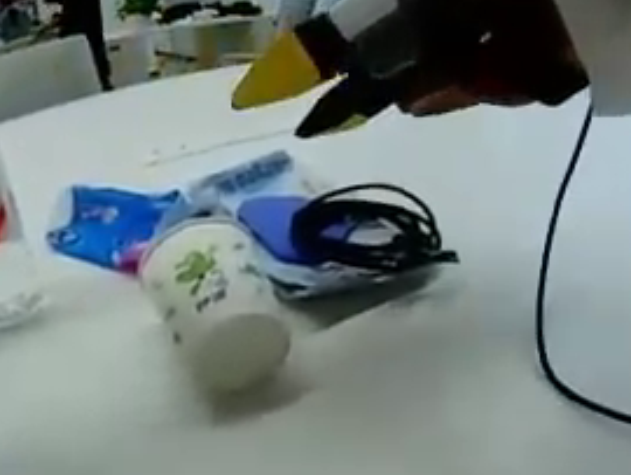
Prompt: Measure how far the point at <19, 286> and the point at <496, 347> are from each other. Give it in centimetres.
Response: 31.4cm

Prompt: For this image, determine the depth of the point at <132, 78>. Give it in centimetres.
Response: 307.0cm

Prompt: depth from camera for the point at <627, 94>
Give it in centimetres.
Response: 19.1cm

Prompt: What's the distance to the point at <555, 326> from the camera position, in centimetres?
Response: 29.8cm

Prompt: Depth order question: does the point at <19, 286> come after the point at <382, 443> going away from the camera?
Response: Yes

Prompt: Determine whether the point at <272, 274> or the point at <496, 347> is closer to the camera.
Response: The point at <496, 347>

